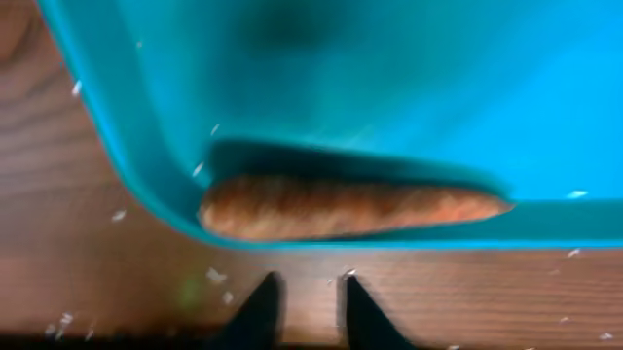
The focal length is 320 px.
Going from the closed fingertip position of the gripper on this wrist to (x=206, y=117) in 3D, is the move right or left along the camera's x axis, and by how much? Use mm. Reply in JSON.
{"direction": "left", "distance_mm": 40}

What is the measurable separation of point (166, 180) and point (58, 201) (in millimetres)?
65

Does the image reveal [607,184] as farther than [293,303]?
No

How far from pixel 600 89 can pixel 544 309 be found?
0.440 ft

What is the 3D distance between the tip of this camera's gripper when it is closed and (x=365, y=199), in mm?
42

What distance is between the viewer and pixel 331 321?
0.196 metres

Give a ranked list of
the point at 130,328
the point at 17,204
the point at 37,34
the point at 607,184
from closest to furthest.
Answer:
the point at 37,34 < the point at 607,184 < the point at 17,204 < the point at 130,328

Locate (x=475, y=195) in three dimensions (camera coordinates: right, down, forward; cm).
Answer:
(6.6, 0.8, 12.8)

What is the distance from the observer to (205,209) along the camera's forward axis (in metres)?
0.119

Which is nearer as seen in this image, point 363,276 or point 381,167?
point 381,167

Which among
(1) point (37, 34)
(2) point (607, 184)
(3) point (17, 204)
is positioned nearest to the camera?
(1) point (37, 34)

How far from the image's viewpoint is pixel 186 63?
0.368 ft

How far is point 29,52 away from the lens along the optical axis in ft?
0.371

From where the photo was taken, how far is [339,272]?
0.171 metres

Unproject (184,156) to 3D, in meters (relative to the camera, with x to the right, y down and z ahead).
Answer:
(-0.054, -0.008, 0.133)

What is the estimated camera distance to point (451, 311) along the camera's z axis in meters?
0.186

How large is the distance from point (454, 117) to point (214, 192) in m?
0.095

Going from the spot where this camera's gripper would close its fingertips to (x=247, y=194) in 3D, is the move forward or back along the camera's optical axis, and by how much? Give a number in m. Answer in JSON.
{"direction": "forward", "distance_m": 0.023}

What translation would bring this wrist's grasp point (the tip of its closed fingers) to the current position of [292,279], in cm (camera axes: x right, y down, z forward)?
(-1.0, 2.4, 8.0)

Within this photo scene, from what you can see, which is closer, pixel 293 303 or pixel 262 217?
pixel 262 217

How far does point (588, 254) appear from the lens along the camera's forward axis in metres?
0.156

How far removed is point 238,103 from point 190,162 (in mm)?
36

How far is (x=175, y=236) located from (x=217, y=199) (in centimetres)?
6.0

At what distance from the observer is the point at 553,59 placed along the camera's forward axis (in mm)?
106

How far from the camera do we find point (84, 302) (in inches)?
7.66

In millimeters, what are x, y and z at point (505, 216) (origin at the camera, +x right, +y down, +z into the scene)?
(84, 18, 137)
